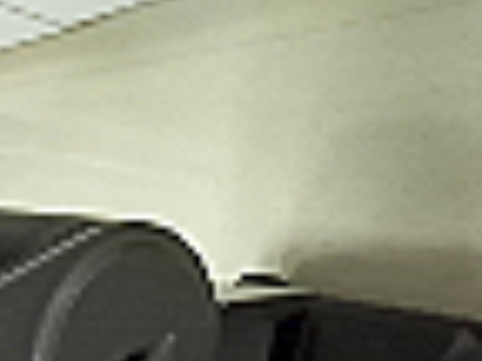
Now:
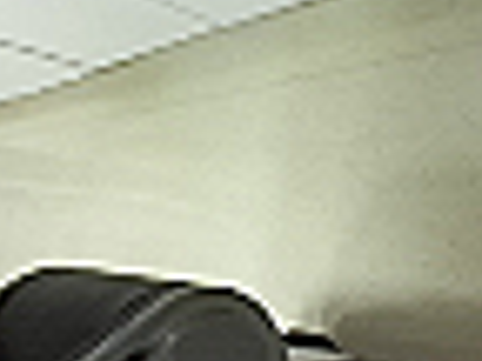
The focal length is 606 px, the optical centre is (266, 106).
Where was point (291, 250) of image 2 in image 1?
[254, 202]
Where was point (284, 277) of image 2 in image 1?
[245, 227]
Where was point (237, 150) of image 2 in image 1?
[205, 108]
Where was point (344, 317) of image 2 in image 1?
[303, 261]
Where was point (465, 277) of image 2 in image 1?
[415, 224]
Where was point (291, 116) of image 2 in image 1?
[258, 76]
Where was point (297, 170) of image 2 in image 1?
[263, 127]
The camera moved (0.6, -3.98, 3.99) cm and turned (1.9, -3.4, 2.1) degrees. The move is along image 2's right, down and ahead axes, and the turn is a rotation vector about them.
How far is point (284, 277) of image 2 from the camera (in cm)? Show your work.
Match in image 1: (245, 227)
Lens distortion: small
Without the rotation = (245, 227) rotated by (-1.9, 3.4, -2.1) degrees = (286, 248)
Parallax in y = 248 − 277 = -29 px
Pixels from centre = 248 − 106 = 142 px
Depth = (focal length × move down − pixels from centre × move ahead) / parallax = (606 × (-3.98) − 142 × 3.99) / (-29) = (-2411.88 − 566.58) / (-29) = -2978.46 / (-29) = 102.7 cm
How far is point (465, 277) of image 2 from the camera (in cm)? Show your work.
Match in image 1: (415, 224)
Lens distortion: small
Without the rotation = (415, 224) rotated by (-1.9, 3.4, -2.1) degrees = (460, 241)
Parallax in y = 241 − 277 = -36 px
Pixels from centre = 241 − 106 = 135 px
Depth = (focal length × move down − pixels from centre × move ahead) / parallax = (606 × (-3.98) − 135 × 3.99) / (-36) = (-2411.88 − 538.65) / (-36) = -2950.53 / (-36) = 82.0 cm
